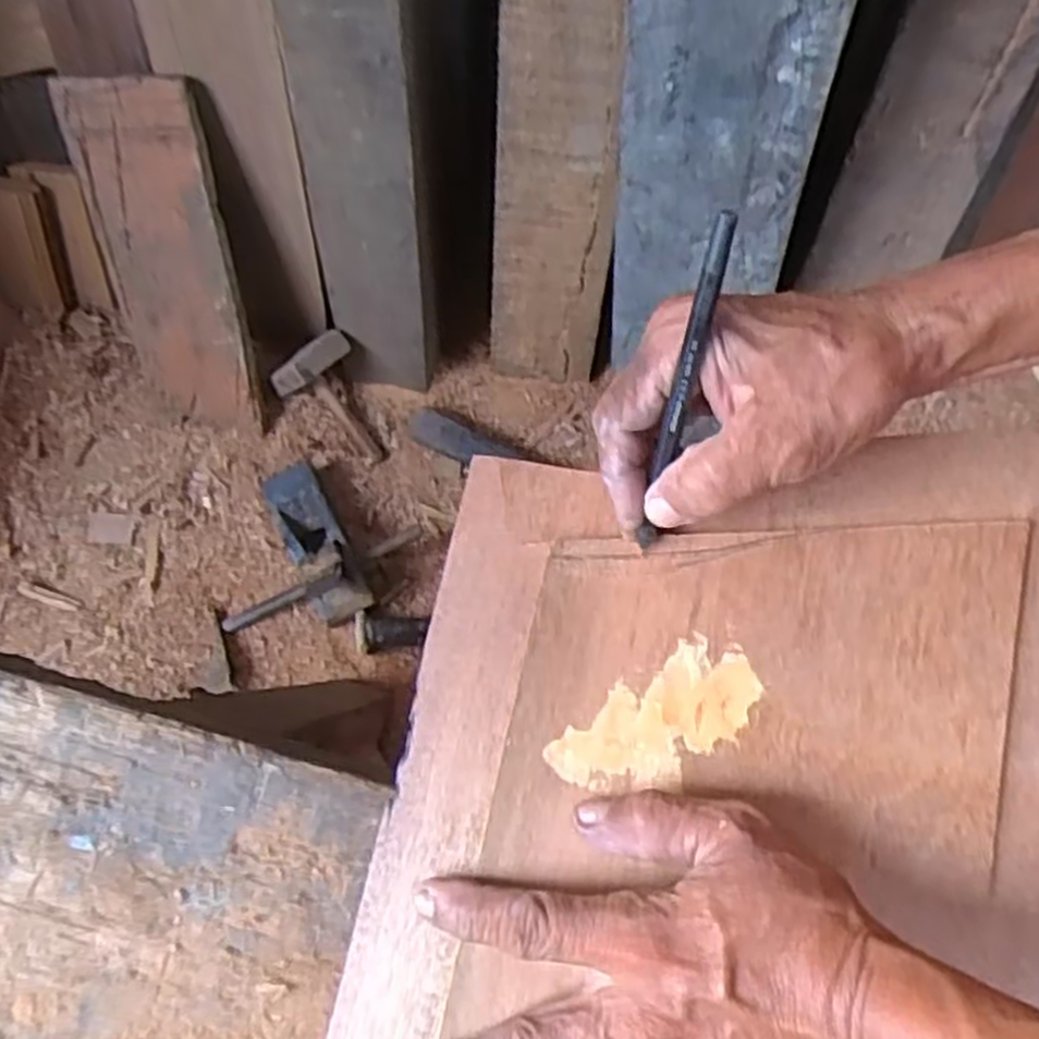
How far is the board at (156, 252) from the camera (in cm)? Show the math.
Edges: (115, 77), (215, 422)
True size across the view ≈ 36.9 cm
Apparent size = √((215 - 115)² + (422 - 77)²) = 359 px
Focal length ≈ 880 px
Distance from the camera = focal length · true size / apparent size = 880 · 36.9 / 359 = 90.5 cm
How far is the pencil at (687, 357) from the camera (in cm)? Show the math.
Edges: (728, 209), (642, 547)
True size across the view ≈ 13.1 cm
Apparent size = √((728 - 642)² + (547 - 209)²) = 349 px
Distance from the camera = focal length · true size / apparent size = 880 · 13.1 / 349 = 33.0 cm
